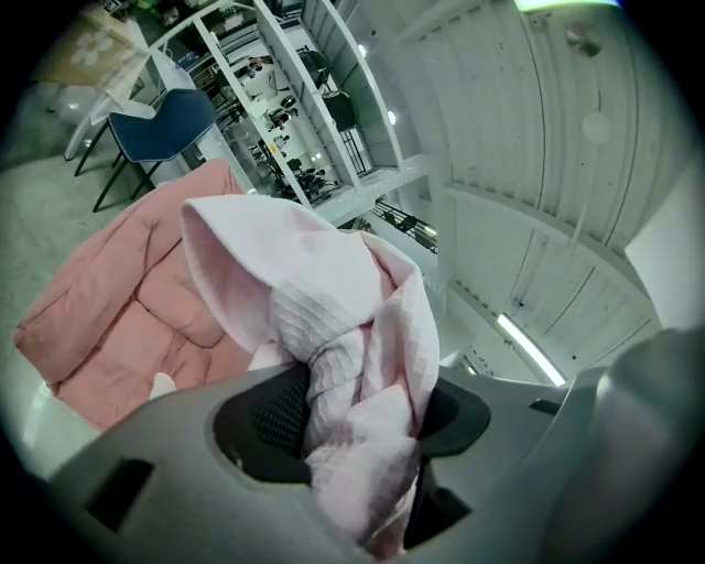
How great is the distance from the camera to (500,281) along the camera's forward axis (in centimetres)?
193.3

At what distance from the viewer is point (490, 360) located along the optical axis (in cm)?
290.3

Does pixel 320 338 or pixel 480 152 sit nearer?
pixel 320 338

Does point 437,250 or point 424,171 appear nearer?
point 424,171

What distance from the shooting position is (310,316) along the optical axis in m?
0.10

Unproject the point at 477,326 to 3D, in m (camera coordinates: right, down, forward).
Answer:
(2.577, 0.957, 2.888)

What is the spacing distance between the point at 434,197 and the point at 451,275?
1.74m

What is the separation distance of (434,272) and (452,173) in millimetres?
2509

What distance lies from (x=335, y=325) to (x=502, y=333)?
3315 mm

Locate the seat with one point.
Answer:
[121,310]

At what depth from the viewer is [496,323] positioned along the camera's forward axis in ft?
7.47

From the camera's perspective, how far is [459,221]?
7.201 feet

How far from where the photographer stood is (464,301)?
288.0 centimetres

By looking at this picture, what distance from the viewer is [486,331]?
2.59 metres

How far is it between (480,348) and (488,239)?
2.79 metres

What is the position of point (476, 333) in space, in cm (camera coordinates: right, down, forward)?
(271.6, 116.2, 305.8)

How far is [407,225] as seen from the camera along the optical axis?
5608mm

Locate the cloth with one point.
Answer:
[331,329]
